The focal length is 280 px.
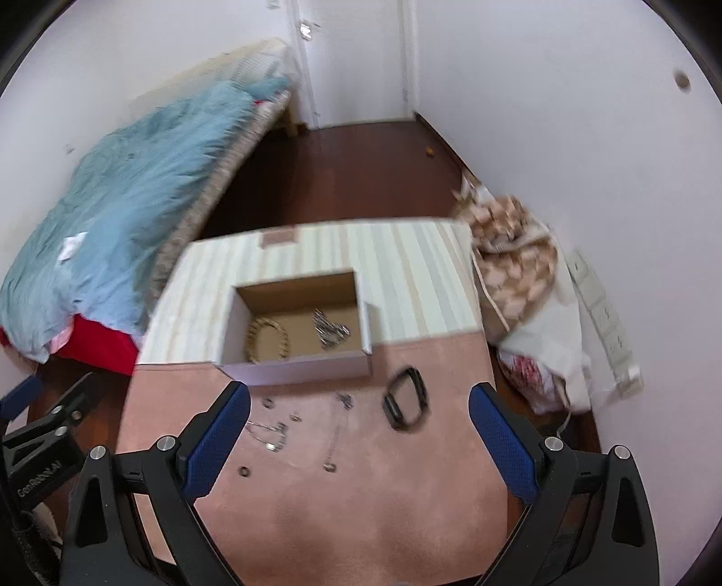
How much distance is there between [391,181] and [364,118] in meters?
1.142

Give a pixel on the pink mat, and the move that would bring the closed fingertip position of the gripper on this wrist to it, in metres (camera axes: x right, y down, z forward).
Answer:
(361, 496), offset (0.002, 0.174, 0.128)

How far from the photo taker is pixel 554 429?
0.604 meters

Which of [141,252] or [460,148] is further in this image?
[460,148]

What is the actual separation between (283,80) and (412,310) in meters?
2.013

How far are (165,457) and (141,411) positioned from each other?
1.370 ft

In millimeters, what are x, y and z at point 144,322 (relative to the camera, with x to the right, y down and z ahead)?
(-455, 35, 460)

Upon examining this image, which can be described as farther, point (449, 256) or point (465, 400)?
point (449, 256)

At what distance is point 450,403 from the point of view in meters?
0.311

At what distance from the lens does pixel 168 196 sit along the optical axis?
1.731ft

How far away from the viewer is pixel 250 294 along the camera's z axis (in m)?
0.367

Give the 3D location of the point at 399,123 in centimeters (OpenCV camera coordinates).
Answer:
(34.7, -158.3, 200.9)

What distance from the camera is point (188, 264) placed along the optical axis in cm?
50.2

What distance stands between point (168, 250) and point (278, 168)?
132.4 cm

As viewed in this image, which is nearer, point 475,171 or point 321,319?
point 321,319

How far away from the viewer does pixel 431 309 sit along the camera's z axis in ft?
1.280

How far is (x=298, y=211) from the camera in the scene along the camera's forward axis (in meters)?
1.306

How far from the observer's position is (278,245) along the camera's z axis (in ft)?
1.634
